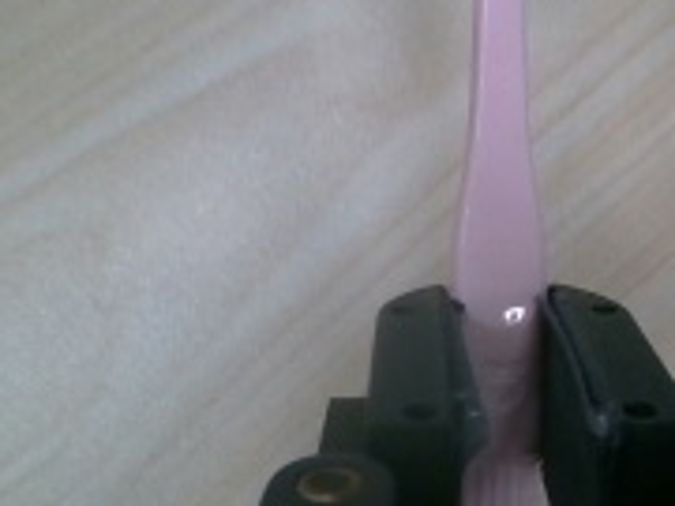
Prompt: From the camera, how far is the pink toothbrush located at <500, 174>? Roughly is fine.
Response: 10 cm

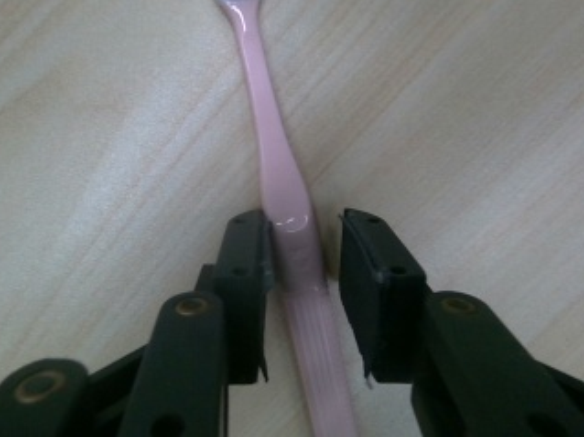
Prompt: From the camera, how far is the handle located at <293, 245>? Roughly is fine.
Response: 9 cm

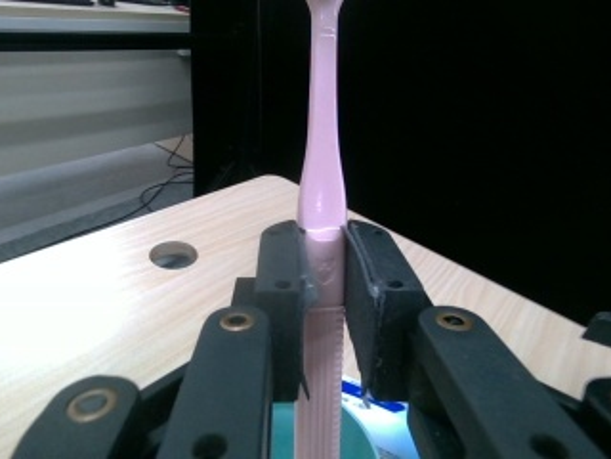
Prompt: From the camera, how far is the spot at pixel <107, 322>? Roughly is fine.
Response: 33 cm

